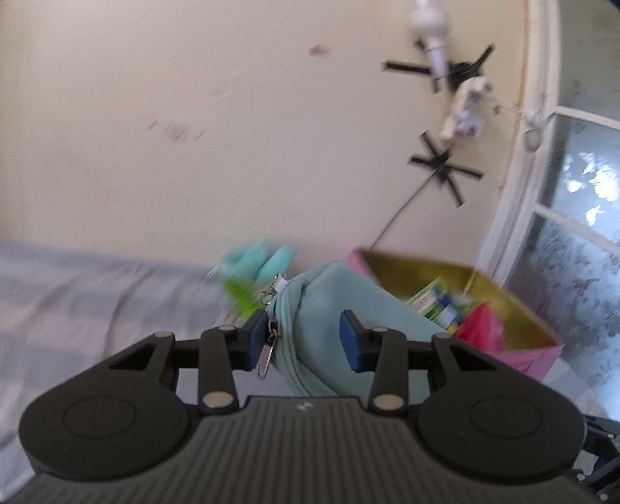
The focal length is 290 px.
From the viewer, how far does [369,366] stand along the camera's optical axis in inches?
3.95

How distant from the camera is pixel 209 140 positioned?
40.3 cm

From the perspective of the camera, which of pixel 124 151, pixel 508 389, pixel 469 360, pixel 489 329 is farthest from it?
pixel 124 151

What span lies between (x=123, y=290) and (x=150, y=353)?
329 mm

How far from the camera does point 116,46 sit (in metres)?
0.291

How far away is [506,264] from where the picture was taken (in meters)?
0.640

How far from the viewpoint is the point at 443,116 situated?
49.0 centimetres

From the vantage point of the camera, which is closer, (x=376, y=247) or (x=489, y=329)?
(x=489, y=329)

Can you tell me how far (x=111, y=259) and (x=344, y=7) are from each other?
578mm

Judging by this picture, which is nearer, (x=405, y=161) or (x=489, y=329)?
(x=489, y=329)

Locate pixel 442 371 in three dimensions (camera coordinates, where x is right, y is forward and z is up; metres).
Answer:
(0.040, 0.071, -0.034)

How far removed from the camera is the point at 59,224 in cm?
37.3

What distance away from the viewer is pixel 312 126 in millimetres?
438

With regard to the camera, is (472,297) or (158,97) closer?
(158,97)

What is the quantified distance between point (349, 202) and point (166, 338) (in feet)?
1.507

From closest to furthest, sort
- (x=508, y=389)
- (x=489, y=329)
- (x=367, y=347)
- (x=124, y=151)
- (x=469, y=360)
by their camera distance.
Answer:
1. (x=508, y=389)
2. (x=469, y=360)
3. (x=367, y=347)
4. (x=489, y=329)
5. (x=124, y=151)

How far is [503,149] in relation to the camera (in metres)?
0.570

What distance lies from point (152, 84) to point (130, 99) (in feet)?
0.137

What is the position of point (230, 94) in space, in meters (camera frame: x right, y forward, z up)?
(-0.108, 0.382, 0.236)

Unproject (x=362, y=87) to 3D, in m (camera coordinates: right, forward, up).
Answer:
(0.102, 0.429, 0.276)

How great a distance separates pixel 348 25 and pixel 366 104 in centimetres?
14.8

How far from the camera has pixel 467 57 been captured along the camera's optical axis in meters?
0.444

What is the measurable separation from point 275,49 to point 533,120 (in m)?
0.490
